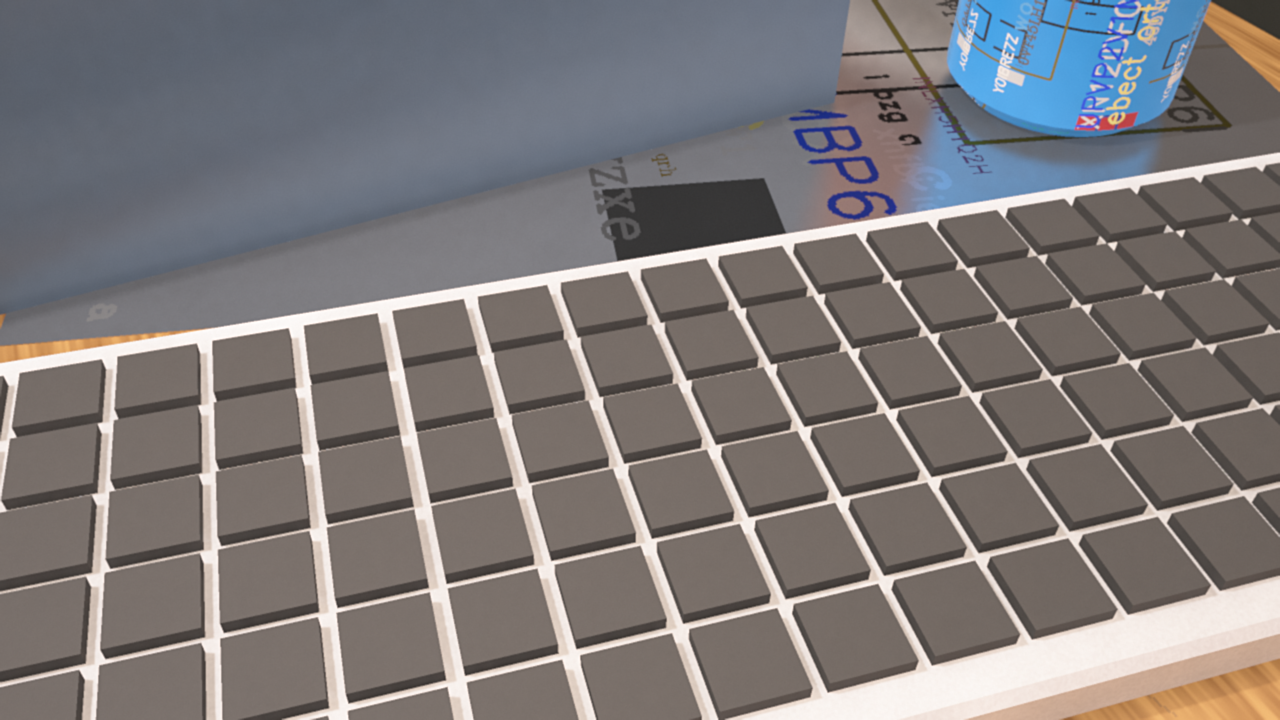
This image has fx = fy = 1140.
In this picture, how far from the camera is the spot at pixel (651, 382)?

23.8cm

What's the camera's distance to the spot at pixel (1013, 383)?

24.2cm

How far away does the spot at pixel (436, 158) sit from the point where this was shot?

30.0cm

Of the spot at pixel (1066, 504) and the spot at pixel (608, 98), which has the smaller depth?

the spot at pixel (1066, 504)

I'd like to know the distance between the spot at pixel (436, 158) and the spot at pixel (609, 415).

10.6cm

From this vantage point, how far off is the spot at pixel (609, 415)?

23.0cm

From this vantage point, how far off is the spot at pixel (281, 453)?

22.2cm

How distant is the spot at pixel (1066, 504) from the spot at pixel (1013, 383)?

3.5cm

